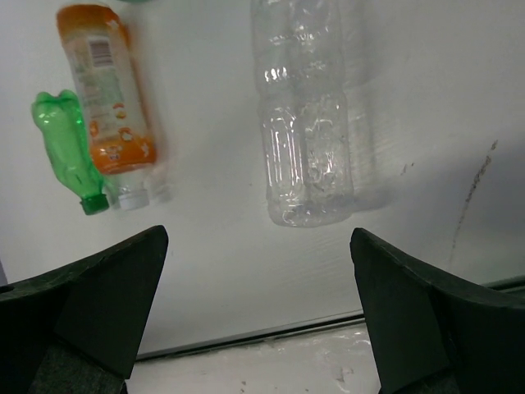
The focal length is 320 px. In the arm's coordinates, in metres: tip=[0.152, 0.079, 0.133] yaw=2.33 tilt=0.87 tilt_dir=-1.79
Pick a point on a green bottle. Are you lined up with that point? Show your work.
Green bottle: at (57, 115)
Going straight down, the gripper lands at: (352, 194)
Gap right in the picture ~ -0.359 m
Gap up in the picture ~ 0.068 m
Picture right, in the arm's axes = (cos(yaw), sin(yaw)) = (cos(2.33), sin(2.33)) = (-0.688, 0.725)
Picture up, in the arm's axes = (-sin(yaw), cos(yaw)) = (-0.725, -0.688)
Move = gap right * picture right + gap up * picture up = -0.359 * (-0.688, 0.725) + 0.068 * (-0.725, -0.688) = (0.198, -0.307) m
Goal = tip + move = (0.152, 0.079) + (0.198, -0.307) = (0.350, -0.228) m
Distance to move = sqrt(0.198**2 + (-0.307)**2) = 0.365 m
Lined up (within 0.02 m)? 0.365 >= 0.02, so no
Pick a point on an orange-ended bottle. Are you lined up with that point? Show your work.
Orange-ended bottle: at (93, 36)
Going straight down, the gripper lands at: (352, 194)
Gap right in the picture ~ -0.256 m
Gap up in the picture ~ 0.143 m
Picture right, in the arm's axes = (cos(yaw), sin(yaw)) = (cos(2.33), sin(2.33)) = (-0.688, 0.725)
Picture up, in the arm's axes = (-sin(yaw), cos(yaw)) = (-0.725, -0.688)
Move = gap right * picture right + gap up * picture up = -0.256 * (-0.688, 0.725) + 0.143 * (-0.725, -0.688) = (0.072, -0.284) m
Goal = tip + move = (0.152, 0.079) + (0.072, -0.284) = (0.224, -0.205) m
Distance to move = sqrt(0.072**2 + (-0.284)**2) = 0.293 m
Lined up (within 0.02 m)? 0.293 >= 0.02, so no
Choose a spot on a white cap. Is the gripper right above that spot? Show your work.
White cap: at (134, 200)
Going straight down, the gripper lands at: (352, 194)
Gap right in the picture ~ -0.220 m
Gap up in the picture ~ -0.024 m
Picture right, in the arm's axes = (cos(yaw), sin(yaw)) = (cos(2.33), sin(2.33)) = (-0.688, 0.725)
Picture up, in the arm's axes = (-sin(yaw), cos(yaw)) = (-0.725, -0.688)
Move = gap right * picture right + gap up * picture up = -0.220 * (-0.688, 0.725) + (-0.024) * (-0.725, -0.688) = (0.169, -0.143) m
Goal = tip + move = (0.152, 0.079) + (0.169, -0.143) = (0.321, -0.064) m
Distance to move = sqrt(0.169**2 + (-0.143)**2) = 0.221 m
Lined up (within 0.02 m)? 0.221 >= 0.02, so no
